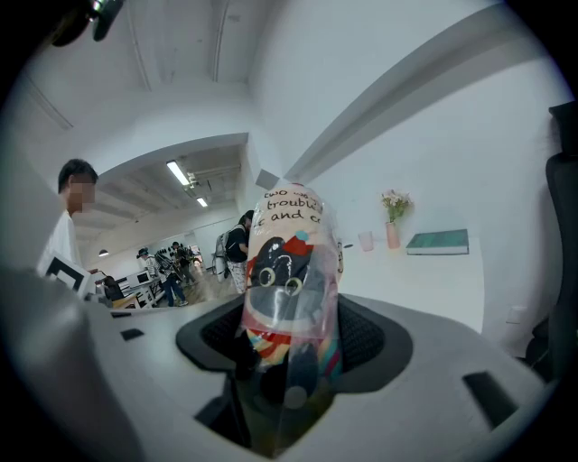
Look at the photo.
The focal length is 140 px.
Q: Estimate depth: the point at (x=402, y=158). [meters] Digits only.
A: 0.49
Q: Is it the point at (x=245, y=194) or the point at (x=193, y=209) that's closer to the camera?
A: point at (x=245, y=194)
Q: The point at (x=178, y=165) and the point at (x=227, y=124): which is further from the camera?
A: point at (x=178, y=165)
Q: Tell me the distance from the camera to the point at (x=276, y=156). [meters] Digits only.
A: 1.26
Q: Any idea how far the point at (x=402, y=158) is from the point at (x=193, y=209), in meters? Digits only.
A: 6.13
